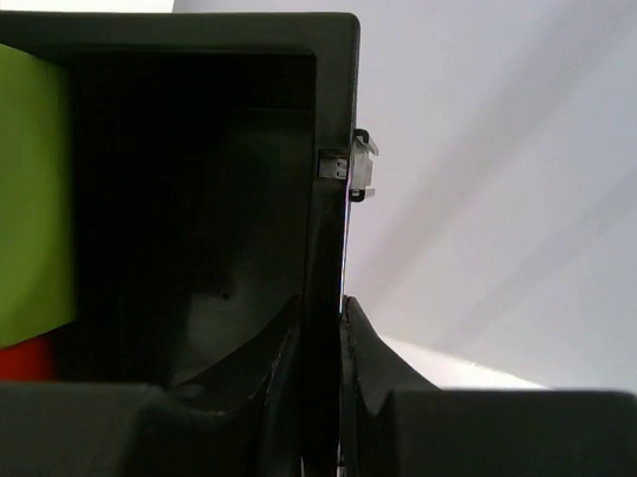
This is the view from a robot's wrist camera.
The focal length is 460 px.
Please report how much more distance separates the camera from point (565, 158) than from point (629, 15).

Point (565, 158) is farther by 10.6 cm.

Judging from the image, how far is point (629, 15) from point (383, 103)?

Close to 23.1 cm.

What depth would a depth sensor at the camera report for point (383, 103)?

Maybe 48.7 cm.

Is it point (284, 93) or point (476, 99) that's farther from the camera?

Point (476, 99) is the farther one.

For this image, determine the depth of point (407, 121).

I'd estimate 49.8 cm.

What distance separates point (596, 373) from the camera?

Its depth is about 75.8 cm.

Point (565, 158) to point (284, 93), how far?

45.2 cm or so.

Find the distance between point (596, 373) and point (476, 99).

The distance is about 56.8 cm.

